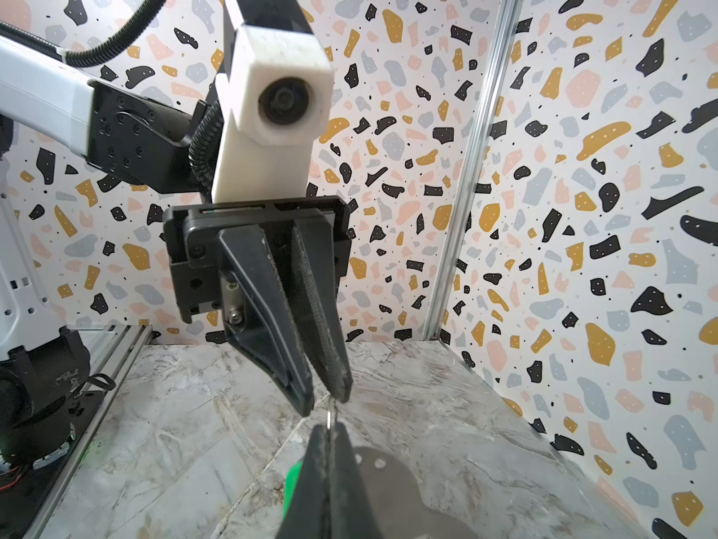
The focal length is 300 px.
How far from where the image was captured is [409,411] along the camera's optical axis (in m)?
0.56

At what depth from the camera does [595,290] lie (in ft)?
1.78

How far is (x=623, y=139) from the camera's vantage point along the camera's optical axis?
20.31 inches

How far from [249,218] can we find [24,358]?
1.115ft

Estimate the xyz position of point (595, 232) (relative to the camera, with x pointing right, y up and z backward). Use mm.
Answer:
(389, 58, -546)

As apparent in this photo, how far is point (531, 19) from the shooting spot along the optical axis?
0.67m

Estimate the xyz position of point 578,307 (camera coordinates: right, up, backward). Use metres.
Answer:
(0.374, -0.062, -0.564)

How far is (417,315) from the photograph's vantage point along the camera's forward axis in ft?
2.89

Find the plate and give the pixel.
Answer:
[385, 485]

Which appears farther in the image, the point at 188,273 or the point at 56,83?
the point at 56,83

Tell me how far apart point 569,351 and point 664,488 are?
188 mm

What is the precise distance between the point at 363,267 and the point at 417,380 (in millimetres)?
283

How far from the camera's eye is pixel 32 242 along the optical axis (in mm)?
528

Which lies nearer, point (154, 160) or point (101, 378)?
point (154, 160)

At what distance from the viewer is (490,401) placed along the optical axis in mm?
643

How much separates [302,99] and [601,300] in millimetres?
596

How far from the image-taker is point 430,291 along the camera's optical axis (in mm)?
870

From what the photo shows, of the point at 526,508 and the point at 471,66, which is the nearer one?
the point at 526,508
